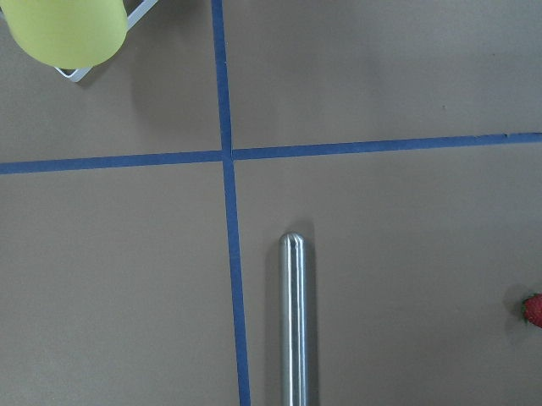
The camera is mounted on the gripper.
the point at 409,339 distance to camera - 37 centimeters
depth of the point at 340,281 - 36 centimeters
the point at 282,53–the point at 503,140 distance - 22 centimeters
